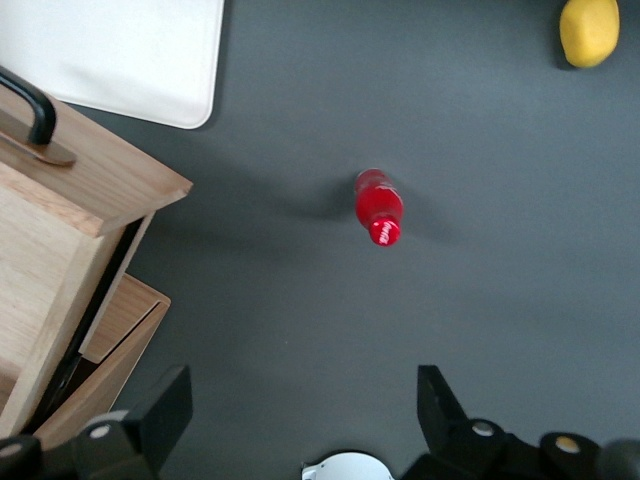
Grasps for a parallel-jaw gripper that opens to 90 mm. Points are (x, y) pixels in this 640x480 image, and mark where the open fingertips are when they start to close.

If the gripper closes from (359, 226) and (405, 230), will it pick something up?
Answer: Yes

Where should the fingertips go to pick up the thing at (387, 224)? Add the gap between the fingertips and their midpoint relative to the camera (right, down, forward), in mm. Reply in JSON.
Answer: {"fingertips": [[356, 225], [408, 208]], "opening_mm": 53, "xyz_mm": [56, -23, 378]}

